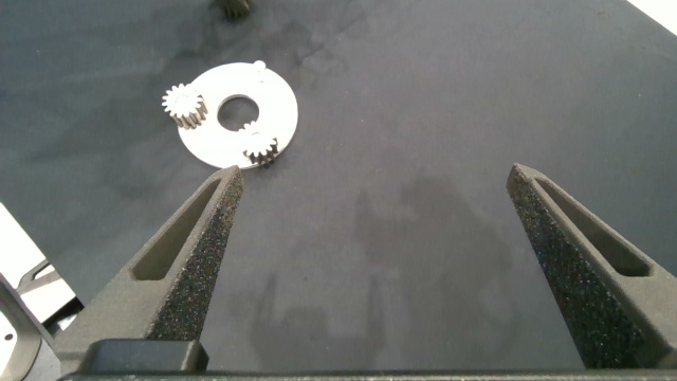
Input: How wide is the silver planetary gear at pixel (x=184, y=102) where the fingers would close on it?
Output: Just about 1.9 inches.
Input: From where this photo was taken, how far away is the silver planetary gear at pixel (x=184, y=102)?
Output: The silver planetary gear at pixel (x=184, y=102) sits about 15.0 inches away.
